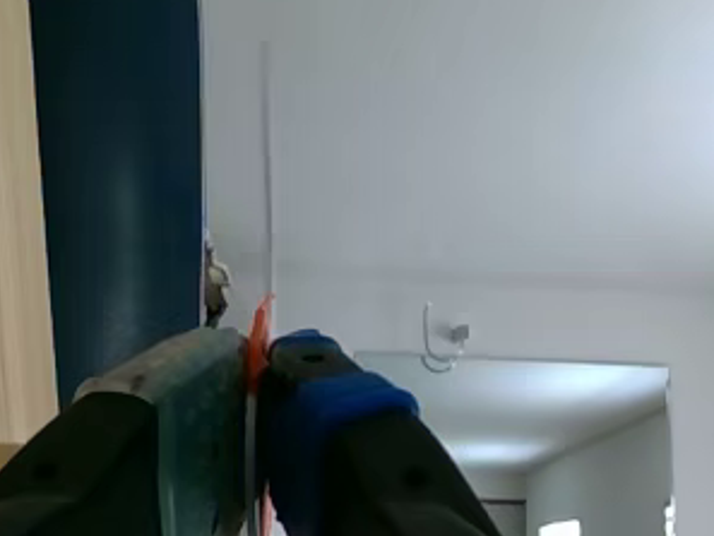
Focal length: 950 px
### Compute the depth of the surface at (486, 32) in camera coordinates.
1.63 metres.

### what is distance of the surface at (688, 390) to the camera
2.66 metres.

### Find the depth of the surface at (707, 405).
2.64 metres.

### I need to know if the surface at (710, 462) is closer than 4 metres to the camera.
Yes.

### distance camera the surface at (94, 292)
0.58 metres.

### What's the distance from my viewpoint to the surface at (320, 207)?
2.30 metres.

